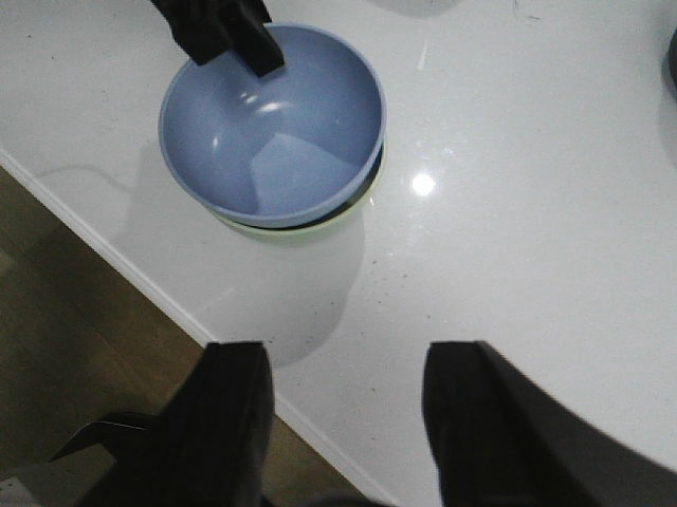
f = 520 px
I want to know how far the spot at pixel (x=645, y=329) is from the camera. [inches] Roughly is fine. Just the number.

14

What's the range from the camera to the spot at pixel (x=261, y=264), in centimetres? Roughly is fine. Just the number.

37

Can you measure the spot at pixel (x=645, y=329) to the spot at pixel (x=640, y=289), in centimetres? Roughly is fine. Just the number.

3

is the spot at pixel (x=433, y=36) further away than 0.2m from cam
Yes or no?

yes

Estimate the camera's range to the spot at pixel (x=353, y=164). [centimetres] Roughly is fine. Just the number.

37

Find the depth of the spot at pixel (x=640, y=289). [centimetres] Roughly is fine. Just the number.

36

